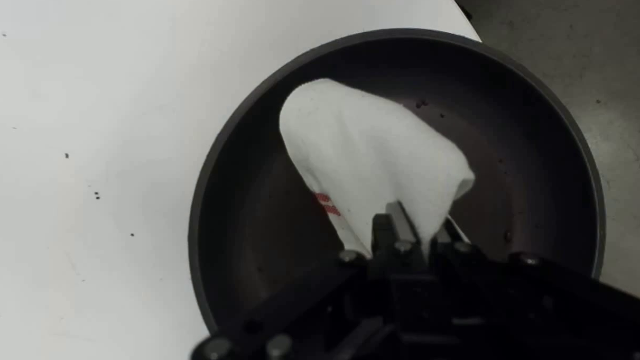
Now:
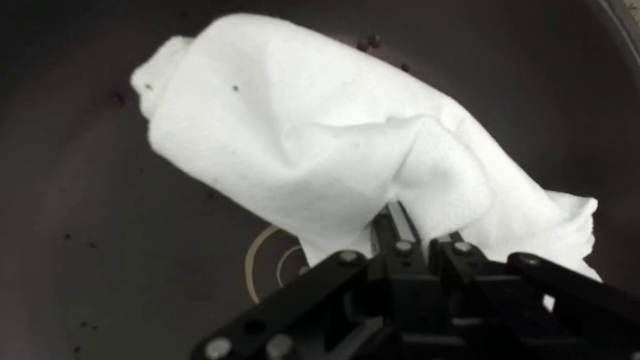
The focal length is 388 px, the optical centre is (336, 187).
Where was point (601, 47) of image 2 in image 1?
[537, 99]
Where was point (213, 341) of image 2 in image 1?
on the gripper
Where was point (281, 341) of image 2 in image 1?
on the gripper
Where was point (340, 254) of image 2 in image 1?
on the gripper
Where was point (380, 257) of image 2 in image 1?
on the gripper
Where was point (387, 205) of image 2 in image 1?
moved
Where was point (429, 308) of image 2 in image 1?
on the gripper
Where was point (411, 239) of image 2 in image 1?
on the gripper
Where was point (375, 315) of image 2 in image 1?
on the gripper
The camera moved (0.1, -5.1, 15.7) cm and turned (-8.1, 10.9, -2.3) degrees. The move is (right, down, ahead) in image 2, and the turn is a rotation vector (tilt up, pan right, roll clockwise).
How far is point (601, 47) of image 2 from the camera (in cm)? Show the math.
Match in image 1: (537, 99)
Lens distortion: small
With the camera's turn undone = (537, 99) rotated by (8.1, -10.9, 2.3) degrees = (461, 55)
Shift in x = 461 − 601 = -140 px
Pixels from centre = 461 − 336 = 125 px
Depth = (focal length × move right − pixels from centre × move ahead) ÷ shift = (388 × 0.1 − 125 × 15.7) ÷ (-140) = (38.8 − 1962.5) ÷ (-140) = -1923.7 ÷ (-140) = 13.7 cm
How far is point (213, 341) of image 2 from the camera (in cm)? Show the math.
Match in image 1: it moves with the camera, so can't triangulate
Depth by eye ≈ 8.8 cm
